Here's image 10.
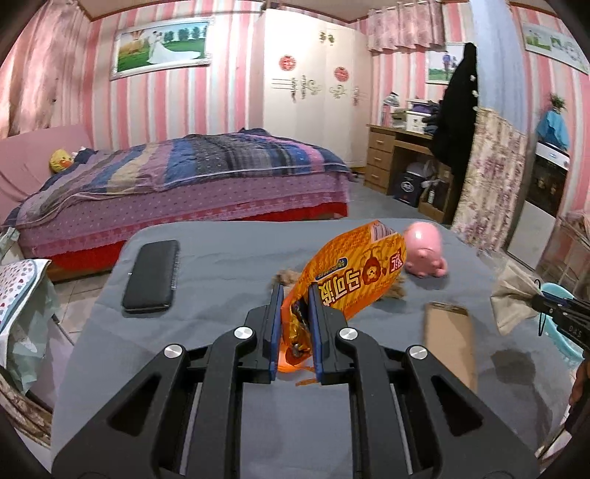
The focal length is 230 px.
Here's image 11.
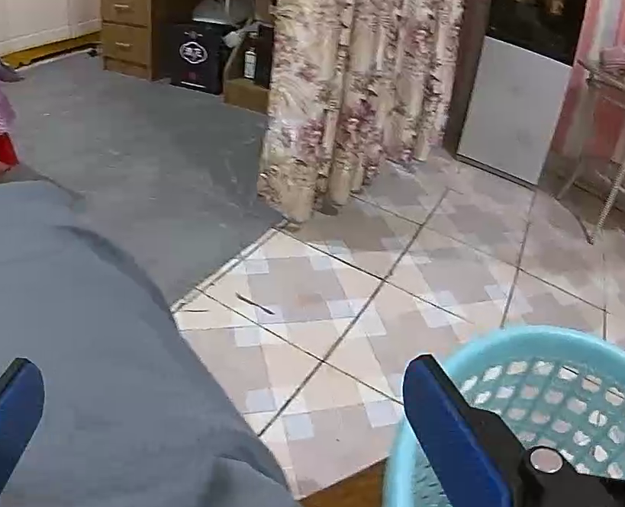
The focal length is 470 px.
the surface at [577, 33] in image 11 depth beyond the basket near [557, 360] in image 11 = 104.6 cm
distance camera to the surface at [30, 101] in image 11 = 179.2 cm
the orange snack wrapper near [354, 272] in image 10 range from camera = 14.8 cm
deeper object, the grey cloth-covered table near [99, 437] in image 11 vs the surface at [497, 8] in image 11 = The surface at [497, 8] in image 11
